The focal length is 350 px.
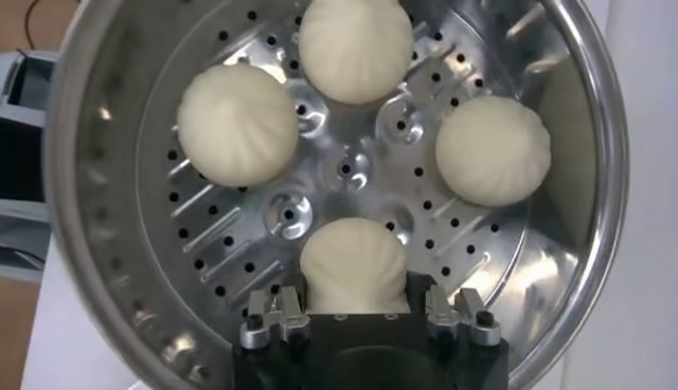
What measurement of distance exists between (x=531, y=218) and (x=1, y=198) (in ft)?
3.18

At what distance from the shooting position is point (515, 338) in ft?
0.66

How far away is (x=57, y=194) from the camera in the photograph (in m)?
0.16

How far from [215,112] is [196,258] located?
3.97 inches

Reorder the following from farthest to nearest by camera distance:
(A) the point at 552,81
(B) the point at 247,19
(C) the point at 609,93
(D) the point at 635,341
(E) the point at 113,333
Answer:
(D) the point at 635,341
(B) the point at 247,19
(A) the point at 552,81
(C) the point at 609,93
(E) the point at 113,333

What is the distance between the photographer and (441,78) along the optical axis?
0.25 m

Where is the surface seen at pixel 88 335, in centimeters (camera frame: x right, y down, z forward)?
(-26.6, 14.1, 36.3)

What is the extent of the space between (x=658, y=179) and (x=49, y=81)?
122.7 centimetres

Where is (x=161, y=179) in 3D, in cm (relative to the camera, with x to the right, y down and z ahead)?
(-12.0, -1.5, 23.2)

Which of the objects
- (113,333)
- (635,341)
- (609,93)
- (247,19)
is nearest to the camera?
(113,333)

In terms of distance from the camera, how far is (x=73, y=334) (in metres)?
0.36

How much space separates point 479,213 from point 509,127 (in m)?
0.06

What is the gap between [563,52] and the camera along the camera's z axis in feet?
0.67

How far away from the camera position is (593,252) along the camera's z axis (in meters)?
0.18

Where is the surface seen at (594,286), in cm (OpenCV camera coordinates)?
(13.3, 4.5, 18.1)

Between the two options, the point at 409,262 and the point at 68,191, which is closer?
the point at 68,191

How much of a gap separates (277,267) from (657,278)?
380mm

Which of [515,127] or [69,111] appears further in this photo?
[515,127]

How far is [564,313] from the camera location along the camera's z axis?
182 mm

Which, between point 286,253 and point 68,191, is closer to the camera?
point 68,191

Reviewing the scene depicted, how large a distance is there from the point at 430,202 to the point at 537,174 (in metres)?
0.07

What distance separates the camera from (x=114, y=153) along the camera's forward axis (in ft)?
0.66

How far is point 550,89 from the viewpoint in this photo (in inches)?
8.53
